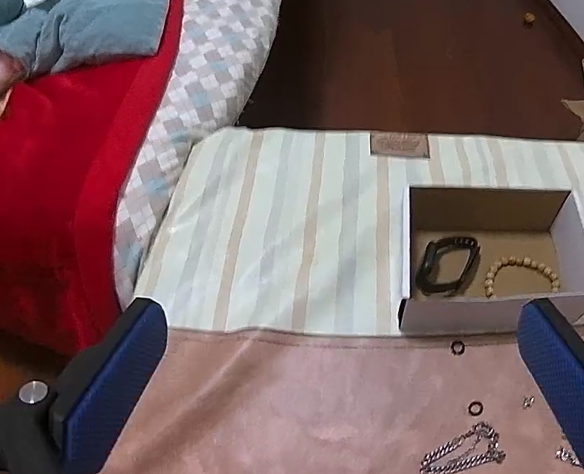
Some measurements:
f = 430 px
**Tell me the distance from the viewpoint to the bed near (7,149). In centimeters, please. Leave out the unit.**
53.0

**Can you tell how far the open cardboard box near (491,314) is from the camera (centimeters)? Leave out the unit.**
33.8

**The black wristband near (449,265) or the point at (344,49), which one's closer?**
black wristband near (449,265)

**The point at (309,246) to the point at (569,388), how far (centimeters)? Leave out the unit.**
38.1

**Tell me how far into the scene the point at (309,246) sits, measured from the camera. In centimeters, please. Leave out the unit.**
45.5

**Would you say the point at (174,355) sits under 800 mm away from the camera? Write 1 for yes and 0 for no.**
1

